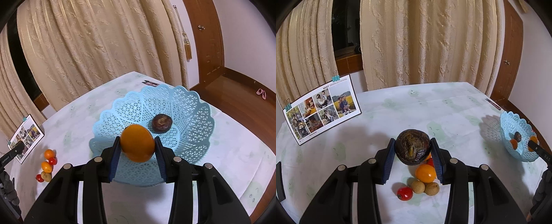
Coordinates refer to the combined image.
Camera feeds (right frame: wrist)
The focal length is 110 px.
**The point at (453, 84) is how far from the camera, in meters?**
About 0.533 meters.

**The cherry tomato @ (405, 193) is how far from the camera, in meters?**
About 0.145 meters.

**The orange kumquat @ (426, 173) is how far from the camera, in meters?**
About 0.170 meters.

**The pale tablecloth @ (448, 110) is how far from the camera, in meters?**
About 0.362 meters.

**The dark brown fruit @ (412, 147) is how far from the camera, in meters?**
About 0.099 meters.

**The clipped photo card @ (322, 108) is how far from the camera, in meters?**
About 0.249 meters.

